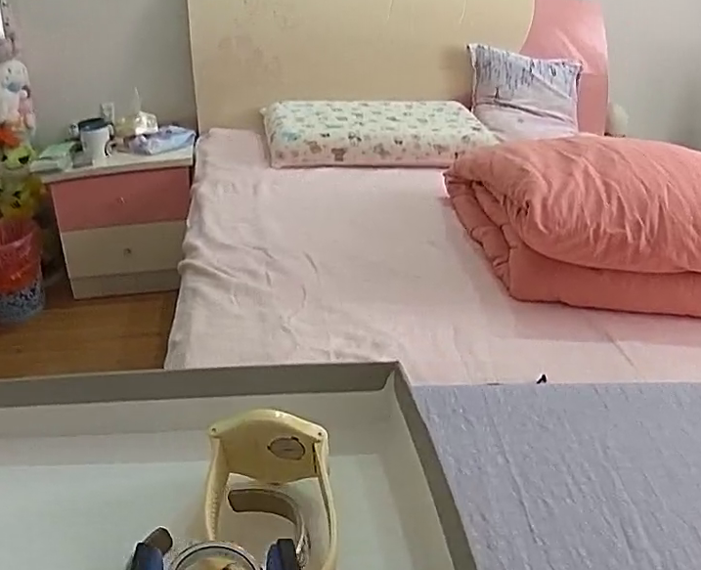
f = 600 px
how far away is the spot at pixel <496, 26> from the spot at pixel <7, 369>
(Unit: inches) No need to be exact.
77 in
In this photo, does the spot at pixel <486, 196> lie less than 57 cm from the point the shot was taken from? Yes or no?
No
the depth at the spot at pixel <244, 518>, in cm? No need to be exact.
21 cm
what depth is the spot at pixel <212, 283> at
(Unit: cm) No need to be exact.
106 cm
